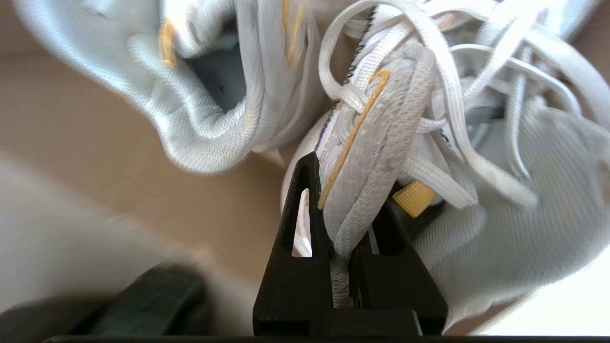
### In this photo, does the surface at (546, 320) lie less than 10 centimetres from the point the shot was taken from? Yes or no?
No.

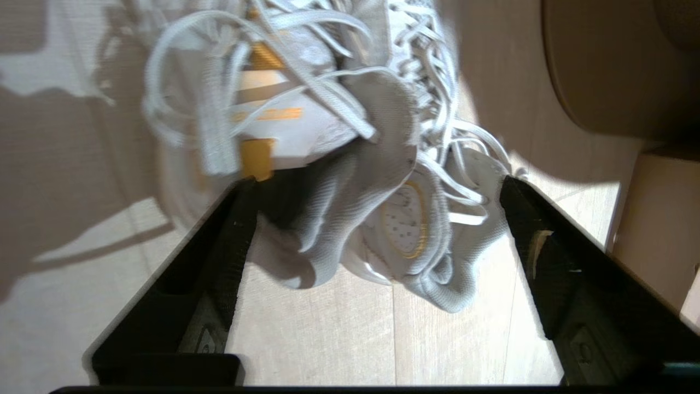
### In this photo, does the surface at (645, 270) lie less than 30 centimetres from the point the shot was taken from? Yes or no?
No.

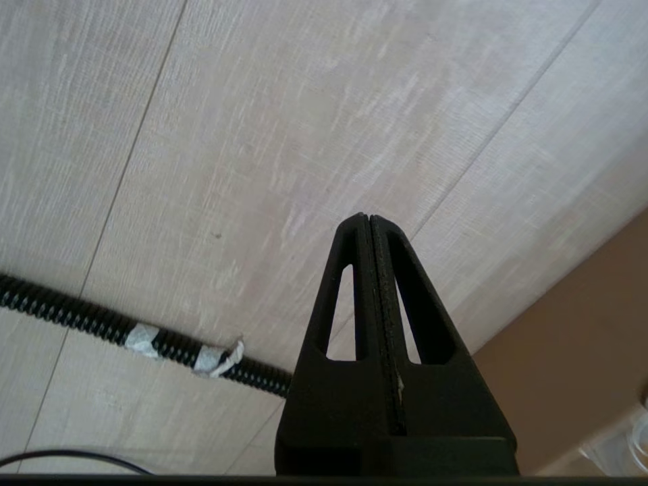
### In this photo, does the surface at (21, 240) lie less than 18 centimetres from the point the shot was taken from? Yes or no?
No.

